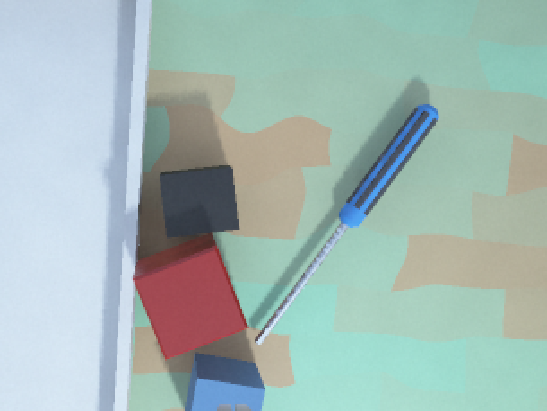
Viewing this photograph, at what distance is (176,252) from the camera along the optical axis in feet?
0.927

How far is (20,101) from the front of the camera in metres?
0.277

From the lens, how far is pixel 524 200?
333 mm

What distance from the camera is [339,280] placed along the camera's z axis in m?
0.320

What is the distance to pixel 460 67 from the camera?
31.8 centimetres

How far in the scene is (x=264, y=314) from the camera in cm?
31.5

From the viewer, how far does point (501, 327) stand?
33.9cm

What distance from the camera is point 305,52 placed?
11.93 inches

